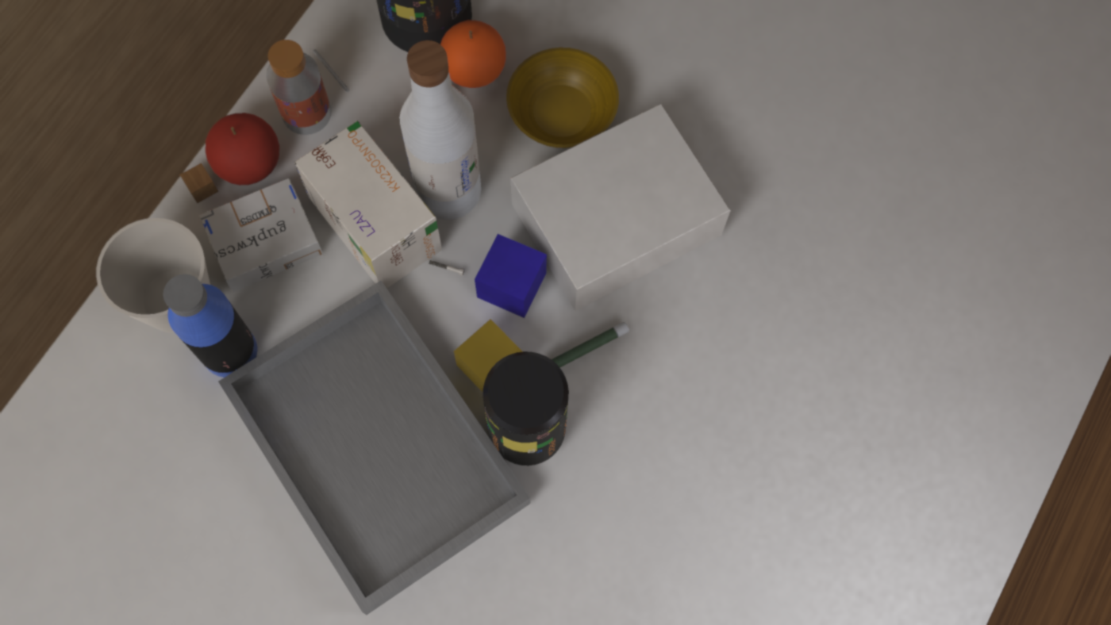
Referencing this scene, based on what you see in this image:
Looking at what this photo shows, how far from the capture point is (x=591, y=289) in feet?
3.49

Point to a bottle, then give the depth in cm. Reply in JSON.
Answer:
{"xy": [440, 136], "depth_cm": 98.0}

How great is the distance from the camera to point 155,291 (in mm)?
1093

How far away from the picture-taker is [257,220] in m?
1.09

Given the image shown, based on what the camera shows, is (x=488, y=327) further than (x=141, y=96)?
No

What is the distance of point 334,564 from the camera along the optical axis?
3.264 feet

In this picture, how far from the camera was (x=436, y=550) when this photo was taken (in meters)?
1.00

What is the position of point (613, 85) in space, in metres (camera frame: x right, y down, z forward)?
(0.053, -0.209, 1.137)

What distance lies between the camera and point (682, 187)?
1.07 metres

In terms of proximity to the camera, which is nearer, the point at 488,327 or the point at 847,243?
the point at 488,327

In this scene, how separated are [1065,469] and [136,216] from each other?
124.9 centimetres

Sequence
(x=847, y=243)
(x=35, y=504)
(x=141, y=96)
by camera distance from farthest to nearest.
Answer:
(x=141, y=96)
(x=847, y=243)
(x=35, y=504)

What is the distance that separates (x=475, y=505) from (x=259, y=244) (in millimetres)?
296

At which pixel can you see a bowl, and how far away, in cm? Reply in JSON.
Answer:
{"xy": [562, 97], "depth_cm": 116.1}

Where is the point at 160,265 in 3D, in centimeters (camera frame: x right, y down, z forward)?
(-34.7, -4.2, 108.9)

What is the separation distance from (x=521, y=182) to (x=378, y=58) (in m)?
0.21

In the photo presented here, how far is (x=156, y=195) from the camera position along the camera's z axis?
1742mm

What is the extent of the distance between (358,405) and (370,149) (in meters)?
0.22

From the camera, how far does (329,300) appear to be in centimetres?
109.7
